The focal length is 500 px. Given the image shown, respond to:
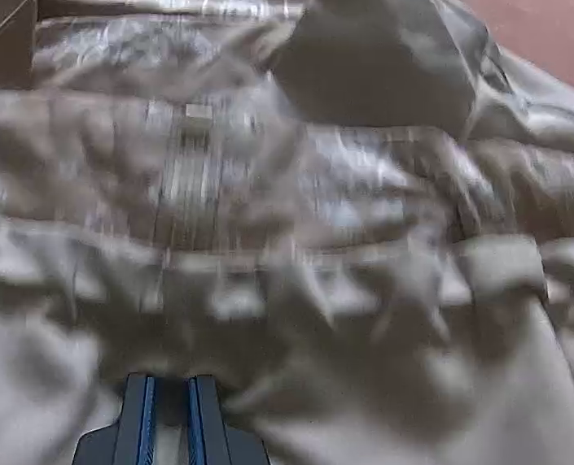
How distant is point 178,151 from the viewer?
143mm

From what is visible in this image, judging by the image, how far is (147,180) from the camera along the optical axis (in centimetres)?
13.8

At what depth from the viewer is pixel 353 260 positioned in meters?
0.138

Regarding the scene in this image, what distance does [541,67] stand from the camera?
0.714 feet

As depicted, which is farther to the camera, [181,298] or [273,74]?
[273,74]

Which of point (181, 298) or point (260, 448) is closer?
point (260, 448)

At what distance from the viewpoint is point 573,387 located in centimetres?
13.7

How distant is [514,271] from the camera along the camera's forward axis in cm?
14.5

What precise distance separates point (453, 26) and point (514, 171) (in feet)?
0.177

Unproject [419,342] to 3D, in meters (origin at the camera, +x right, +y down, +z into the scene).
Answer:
(0.037, 0.029, 0.137)

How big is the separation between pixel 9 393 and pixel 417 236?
12.2 cm

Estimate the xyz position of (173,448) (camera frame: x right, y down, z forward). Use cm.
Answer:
(-2.6, 5.2, 11.3)

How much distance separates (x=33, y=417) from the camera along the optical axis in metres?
0.115

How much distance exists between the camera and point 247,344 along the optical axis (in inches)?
5.04

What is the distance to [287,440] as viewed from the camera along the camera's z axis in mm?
120

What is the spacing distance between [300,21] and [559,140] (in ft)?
0.358

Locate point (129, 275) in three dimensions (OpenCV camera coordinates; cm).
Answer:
(-4.1, 1.1, 12.9)

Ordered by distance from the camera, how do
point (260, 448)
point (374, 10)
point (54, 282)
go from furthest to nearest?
point (374, 10), point (54, 282), point (260, 448)

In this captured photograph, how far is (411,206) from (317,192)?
0.029 metres

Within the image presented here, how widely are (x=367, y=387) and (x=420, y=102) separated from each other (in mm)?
91

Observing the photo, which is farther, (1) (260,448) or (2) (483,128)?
(2) (483,128)

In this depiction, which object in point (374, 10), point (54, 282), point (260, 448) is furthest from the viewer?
point (374, 10)

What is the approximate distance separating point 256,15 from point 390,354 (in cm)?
12.9
